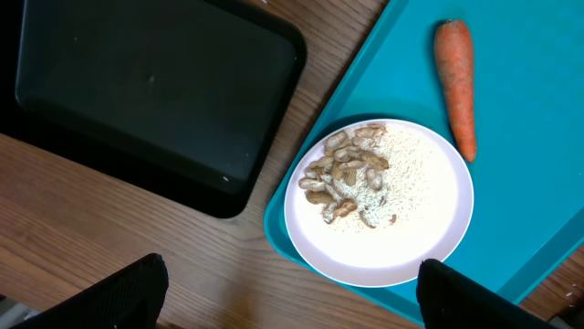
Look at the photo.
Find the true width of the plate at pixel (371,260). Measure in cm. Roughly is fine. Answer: 18
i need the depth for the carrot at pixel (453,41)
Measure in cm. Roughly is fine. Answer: 24
